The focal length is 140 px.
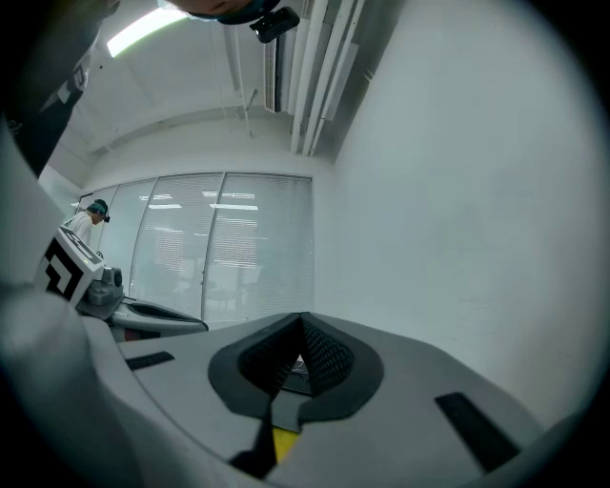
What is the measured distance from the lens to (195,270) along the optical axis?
4.146 feet

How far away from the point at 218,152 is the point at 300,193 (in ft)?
4.161

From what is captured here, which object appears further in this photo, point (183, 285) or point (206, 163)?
point (206, 163)

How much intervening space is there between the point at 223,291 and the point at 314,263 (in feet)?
3.093

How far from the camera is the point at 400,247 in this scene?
0.645m

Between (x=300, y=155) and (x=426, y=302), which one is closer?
(x=426, y=302)

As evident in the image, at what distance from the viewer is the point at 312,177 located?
1.647 metres

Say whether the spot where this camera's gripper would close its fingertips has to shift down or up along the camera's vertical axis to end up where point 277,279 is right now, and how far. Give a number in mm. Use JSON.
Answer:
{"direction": "down", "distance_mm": 304}

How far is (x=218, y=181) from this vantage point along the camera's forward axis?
148.9 cm

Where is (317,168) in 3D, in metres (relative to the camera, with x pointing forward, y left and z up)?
(1.693, -0.159, 0.944)

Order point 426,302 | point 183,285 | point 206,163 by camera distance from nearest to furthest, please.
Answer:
point 426,302 → point 183,285 → point 206,163

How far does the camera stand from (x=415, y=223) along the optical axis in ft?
1.825

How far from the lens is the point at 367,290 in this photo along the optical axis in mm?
904

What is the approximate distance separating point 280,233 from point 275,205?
12.58 inches

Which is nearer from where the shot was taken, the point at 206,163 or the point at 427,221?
the point at 427,221

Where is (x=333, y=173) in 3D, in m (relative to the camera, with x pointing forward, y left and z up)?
(1.701, -0.351, 0.874)

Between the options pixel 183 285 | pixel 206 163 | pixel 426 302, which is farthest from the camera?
pixel 206 163

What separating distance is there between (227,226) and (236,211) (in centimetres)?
19.4

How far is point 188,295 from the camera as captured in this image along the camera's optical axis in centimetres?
119.9

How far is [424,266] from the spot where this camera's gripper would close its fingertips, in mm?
638

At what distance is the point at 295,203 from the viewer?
61.50 inches

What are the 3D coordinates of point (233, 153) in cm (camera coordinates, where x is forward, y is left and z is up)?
(159.3, 92.8, 116.3)

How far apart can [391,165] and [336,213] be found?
88.7cm

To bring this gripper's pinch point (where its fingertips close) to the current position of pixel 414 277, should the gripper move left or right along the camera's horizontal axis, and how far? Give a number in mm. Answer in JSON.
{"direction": "right", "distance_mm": 490}

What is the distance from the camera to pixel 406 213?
608mm

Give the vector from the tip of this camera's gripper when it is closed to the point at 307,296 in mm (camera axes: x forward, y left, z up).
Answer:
(1258, -28, -476)

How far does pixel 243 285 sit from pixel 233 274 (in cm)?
15.5
